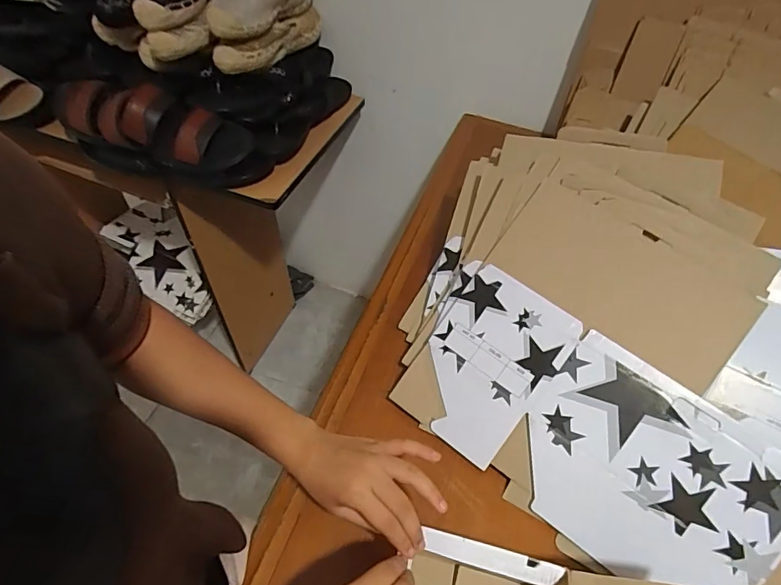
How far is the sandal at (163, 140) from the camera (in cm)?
78.4
